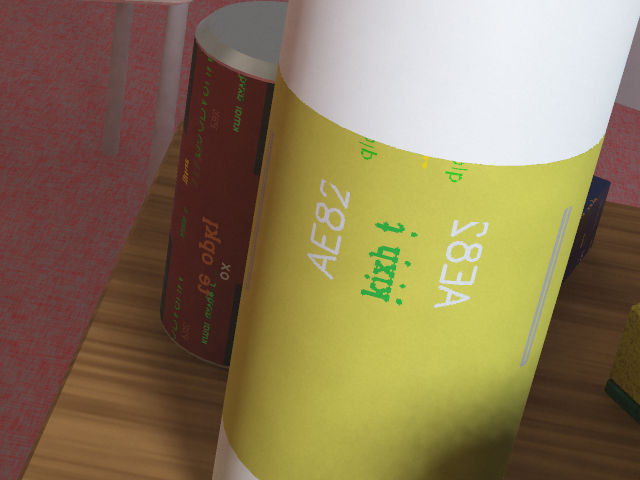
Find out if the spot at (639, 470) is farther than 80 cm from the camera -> Nope.
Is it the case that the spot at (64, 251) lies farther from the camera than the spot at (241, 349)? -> Yep.
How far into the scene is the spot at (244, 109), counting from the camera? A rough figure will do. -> Maybe 45 cm.
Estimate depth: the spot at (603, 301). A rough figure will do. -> About 60 cm from the camera.
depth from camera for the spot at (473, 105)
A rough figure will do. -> Roughly 32 cm from the viewpoint.
